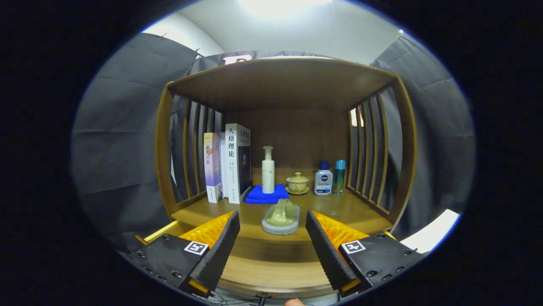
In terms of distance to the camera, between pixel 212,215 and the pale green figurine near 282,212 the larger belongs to pixel 212,215.
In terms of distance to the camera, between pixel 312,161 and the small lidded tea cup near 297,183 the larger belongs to pixel 312,161.
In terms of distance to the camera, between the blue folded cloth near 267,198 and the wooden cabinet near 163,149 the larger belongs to the blue folded cloth.
